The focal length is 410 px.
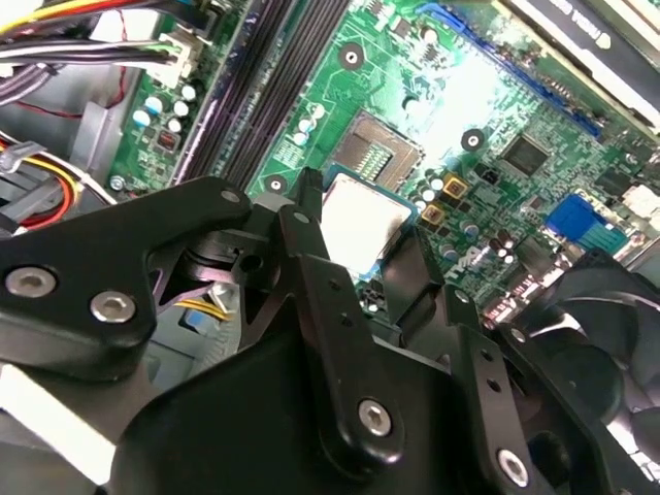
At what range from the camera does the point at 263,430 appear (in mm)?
60

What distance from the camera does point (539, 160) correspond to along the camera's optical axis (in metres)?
0.21

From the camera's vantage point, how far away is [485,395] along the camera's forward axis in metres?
0.08

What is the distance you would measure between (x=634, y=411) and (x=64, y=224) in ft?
0.61

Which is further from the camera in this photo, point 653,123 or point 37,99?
point 37,99

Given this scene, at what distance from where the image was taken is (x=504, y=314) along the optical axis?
261 mm

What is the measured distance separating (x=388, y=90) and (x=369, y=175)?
0.144 feet

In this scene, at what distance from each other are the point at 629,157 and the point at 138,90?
0.25 meters

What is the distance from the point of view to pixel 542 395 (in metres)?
0.10

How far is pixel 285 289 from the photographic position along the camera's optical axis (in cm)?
9.1

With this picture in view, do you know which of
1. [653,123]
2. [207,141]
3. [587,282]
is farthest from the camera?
[207,141]

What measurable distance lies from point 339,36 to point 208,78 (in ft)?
0.21

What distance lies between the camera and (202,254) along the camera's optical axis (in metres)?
0.10

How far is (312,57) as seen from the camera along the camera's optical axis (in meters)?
0.19

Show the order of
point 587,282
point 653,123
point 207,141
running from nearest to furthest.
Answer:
point 653,123 < point 587,282 < point 207,141

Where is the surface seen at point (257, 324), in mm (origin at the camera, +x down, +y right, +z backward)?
(19, -18, -100)

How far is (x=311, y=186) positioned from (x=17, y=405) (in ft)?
0.32

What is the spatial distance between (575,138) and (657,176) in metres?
0.04

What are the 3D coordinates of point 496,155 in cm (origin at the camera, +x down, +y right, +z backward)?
(-4.8, 8.8, -21.4)

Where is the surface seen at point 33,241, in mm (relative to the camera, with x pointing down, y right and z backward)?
(-1, -49, -67)

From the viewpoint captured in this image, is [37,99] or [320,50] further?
[37,99]

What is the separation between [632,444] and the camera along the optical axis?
0.14 metres

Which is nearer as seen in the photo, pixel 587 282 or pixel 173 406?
pixel 173 406
